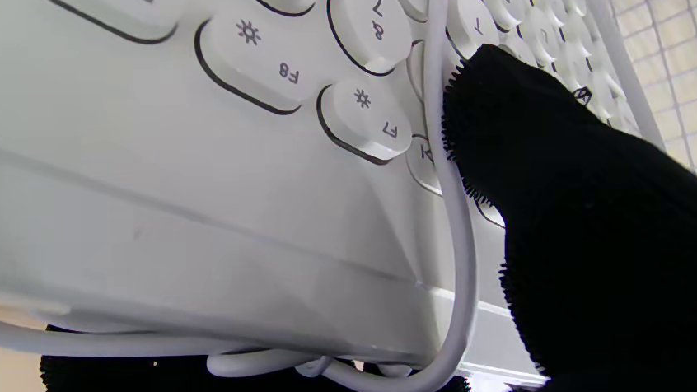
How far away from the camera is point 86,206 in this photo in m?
0.06

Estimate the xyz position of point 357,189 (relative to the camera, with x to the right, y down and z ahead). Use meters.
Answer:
(0.002, -0.001, 0.092)

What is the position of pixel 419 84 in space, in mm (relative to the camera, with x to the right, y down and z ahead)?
(17, -27, 110)

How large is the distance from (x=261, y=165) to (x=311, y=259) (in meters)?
0.02

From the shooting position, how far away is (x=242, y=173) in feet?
0.25

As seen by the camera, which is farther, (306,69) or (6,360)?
(6,360)

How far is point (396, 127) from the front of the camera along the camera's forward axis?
9.9 cm

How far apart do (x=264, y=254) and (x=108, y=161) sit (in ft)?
0.09

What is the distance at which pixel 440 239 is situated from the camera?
4.06 inches

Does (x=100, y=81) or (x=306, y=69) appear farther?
(x=306, y=69)

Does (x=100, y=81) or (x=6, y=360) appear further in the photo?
(x=6, y=360)

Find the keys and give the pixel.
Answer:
(473, 23)

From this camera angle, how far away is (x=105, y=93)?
0.07 metres

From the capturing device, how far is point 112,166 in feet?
0.21

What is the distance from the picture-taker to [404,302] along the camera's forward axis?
0.09m

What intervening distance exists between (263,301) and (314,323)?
0.01 meters

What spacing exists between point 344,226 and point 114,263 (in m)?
0.04

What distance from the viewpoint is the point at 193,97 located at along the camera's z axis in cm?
7.4
